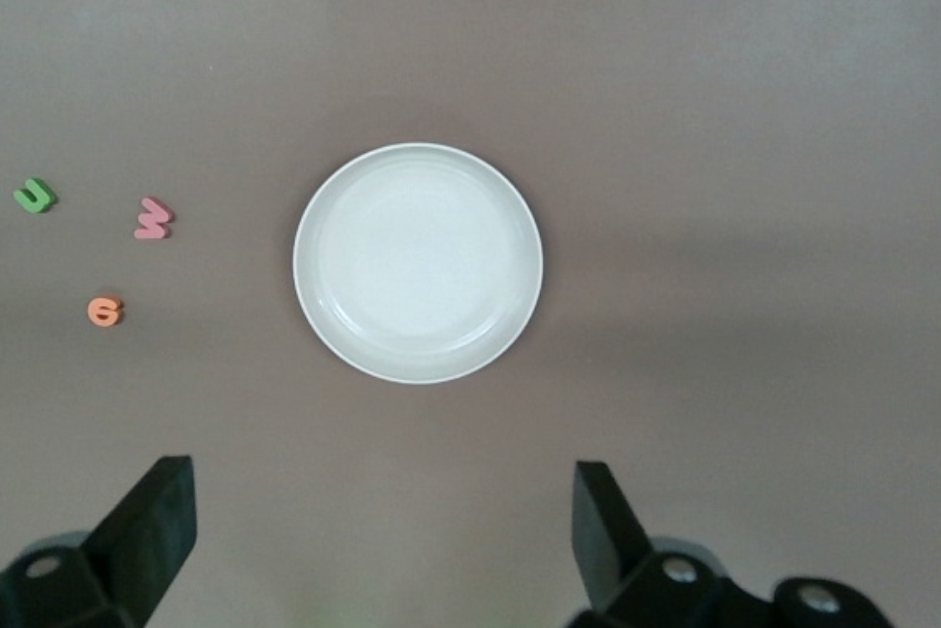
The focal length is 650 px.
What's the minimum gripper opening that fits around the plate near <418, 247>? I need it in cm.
about 19.8cm
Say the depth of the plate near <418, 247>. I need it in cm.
about 52.9cm
